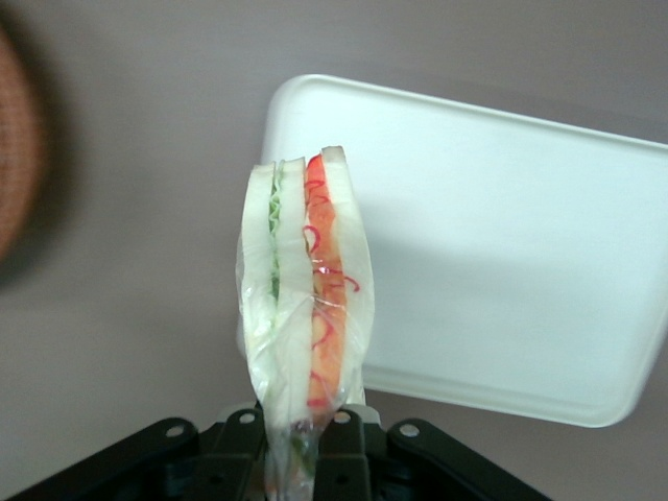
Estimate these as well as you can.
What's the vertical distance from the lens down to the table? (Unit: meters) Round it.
0.36
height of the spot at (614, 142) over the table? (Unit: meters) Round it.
0.00
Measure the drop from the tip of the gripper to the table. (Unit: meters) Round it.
0.21
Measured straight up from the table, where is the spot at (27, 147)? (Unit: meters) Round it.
0.05
